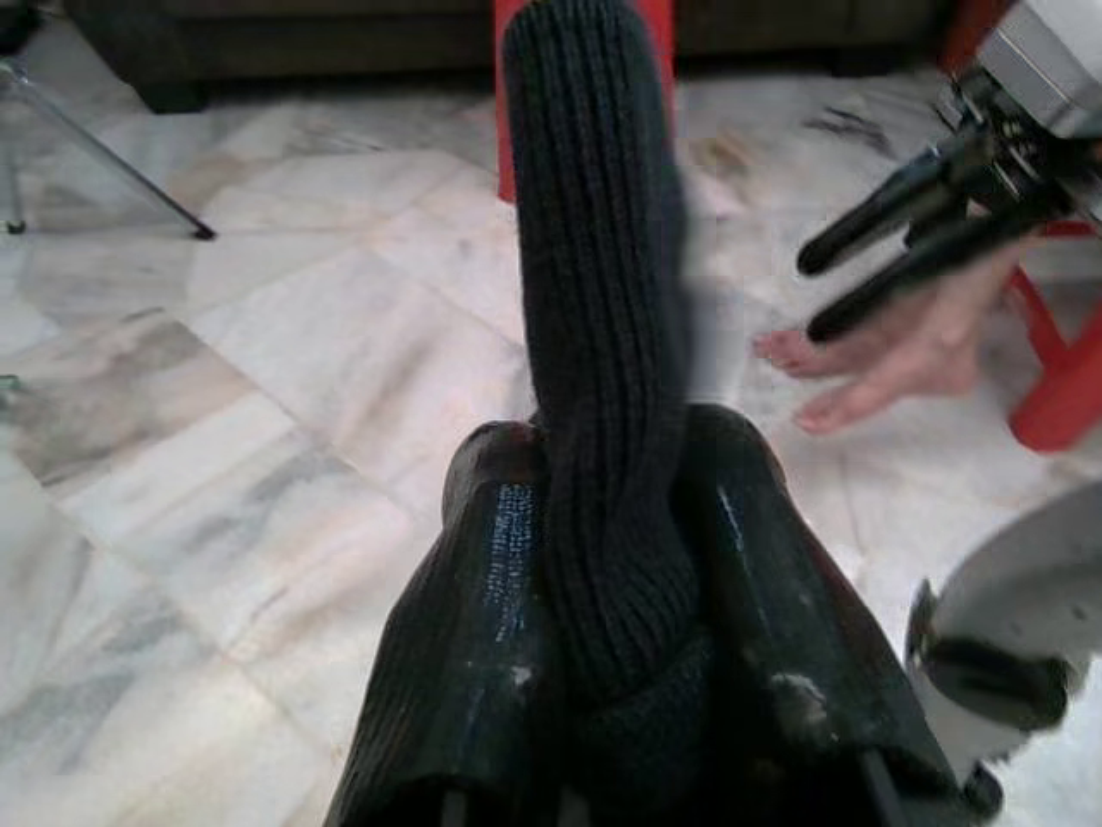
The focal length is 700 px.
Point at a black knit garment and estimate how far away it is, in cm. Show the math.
Position in the image: (598, 188)
Edge pixels: (541, 410), (683, 399)
Span in the image = √((683 − 541)² + (410 − 399)²) = 142 px
True span ≈ 1.3 cm
Depth = focal length × true span / span in the image = 700 × 1.3 / 142 = 6.4 cm
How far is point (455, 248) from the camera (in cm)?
122.3
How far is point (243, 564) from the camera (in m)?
0.888
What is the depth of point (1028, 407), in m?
0.924
